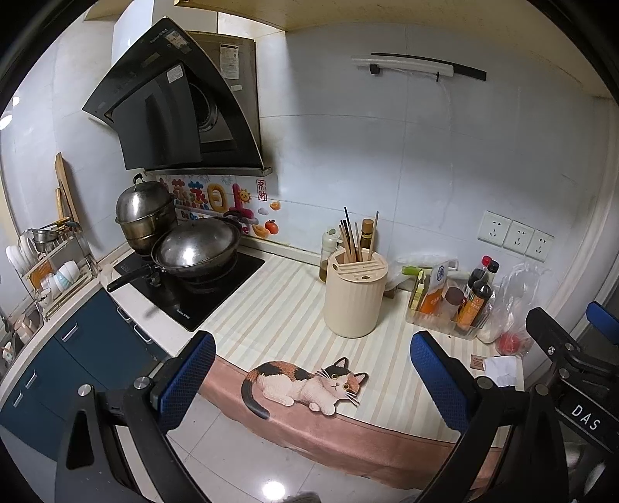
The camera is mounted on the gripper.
**Question:** Do you know how wide the cream ribbed utensil holder is? Measure in centimeters. A rough figure will do. Tell me briefly.
**Answer:** I'd say 14cm.

**Question:** Is the wok farther from the camera than the cream ribbed utensil holder, or is it the other way around? Tell me briefly.
**Answer:** Probably the wok.

**Question:** What's the depth to the steel pot? Measure in centimeters. A rough figure will do. Tell me briefly.
**Answer:** That's 77cm.

